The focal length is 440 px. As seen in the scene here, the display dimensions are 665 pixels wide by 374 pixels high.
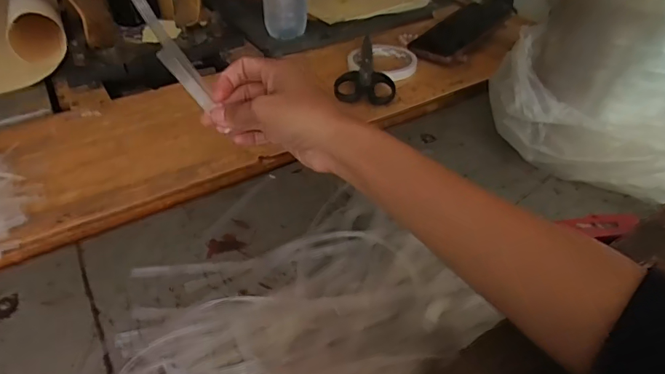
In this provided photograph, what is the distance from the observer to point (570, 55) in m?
0.427

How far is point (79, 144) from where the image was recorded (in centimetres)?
47.4

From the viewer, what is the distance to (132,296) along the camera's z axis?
33.9cm

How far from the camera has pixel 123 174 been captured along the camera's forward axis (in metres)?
0.437

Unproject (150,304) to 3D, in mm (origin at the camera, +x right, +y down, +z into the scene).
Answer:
(-138, 89, 334)

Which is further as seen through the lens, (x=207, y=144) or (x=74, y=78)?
(x=74, y=78)

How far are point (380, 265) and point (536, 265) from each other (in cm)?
14.6

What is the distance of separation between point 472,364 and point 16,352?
0.305 m

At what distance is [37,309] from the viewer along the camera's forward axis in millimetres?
334

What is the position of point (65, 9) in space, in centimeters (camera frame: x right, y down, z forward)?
(-33.6, -22.3, 55.6)

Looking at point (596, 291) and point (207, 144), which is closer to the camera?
point (596, 291)

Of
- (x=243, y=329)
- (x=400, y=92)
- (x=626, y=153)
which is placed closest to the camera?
(x=243, y=329)

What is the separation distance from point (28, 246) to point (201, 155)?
0.169 meters

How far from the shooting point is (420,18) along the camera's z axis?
74.0cm

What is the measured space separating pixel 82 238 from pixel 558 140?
45.3cm

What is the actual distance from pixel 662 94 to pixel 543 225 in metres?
0.281

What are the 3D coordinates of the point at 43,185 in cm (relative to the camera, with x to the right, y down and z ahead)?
(-27.7, -0.2, 42.3)

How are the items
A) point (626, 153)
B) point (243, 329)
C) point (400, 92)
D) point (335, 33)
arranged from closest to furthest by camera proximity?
point (243, 329) < point (626, 153) < point (400, 92) < point (335, 33)

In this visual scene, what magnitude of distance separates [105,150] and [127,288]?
0.187 metres

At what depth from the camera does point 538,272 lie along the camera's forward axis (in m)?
0.218

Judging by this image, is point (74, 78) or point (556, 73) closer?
point (556, 73)

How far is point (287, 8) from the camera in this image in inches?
27.27

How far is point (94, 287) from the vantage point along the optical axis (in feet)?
1.142
